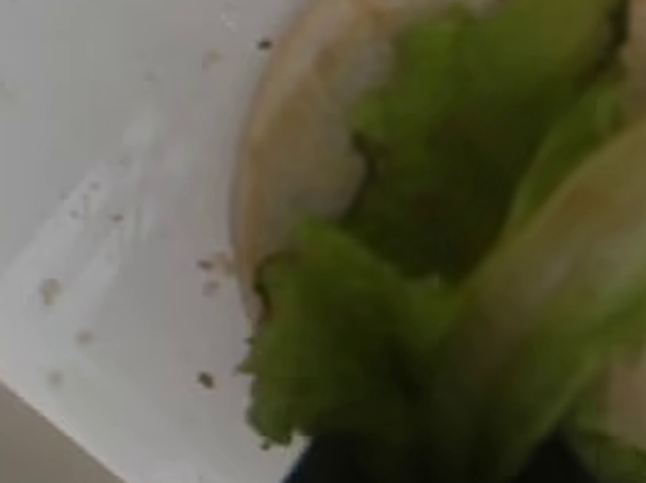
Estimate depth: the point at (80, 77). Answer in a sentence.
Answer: The camera's distance to the point at (80, 77) comes out to 0.168 m.
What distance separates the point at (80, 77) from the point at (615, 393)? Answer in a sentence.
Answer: The distance from the point at (80, 77) to the point at (615, 393) is 0.085 m.
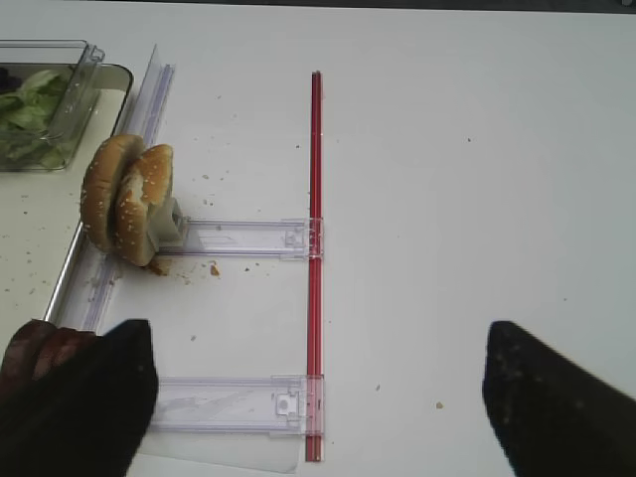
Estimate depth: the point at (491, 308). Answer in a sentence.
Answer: The camera's distance to the point at (491, 308) comes out to 0.378 m.
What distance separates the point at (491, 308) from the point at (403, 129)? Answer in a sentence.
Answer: The distance from the point at (491, 308) to the point at (403, 129) is 0.206 m.
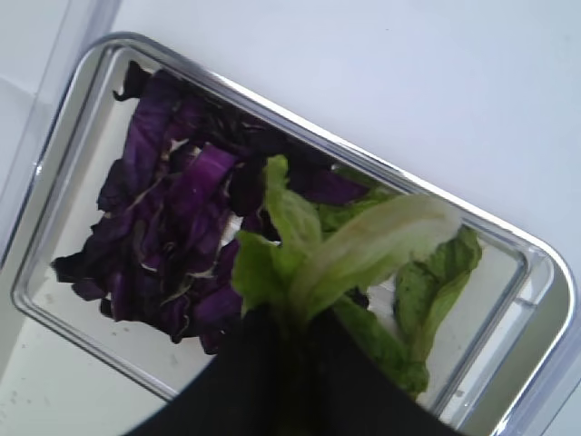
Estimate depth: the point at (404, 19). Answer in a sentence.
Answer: The camera's distance to the point at (404, 19) comes out to 0.214 m.
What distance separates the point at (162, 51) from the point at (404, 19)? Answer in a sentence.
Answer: The distance from the point at (162, 51) to the point at (404, 19) is 0.121 m.
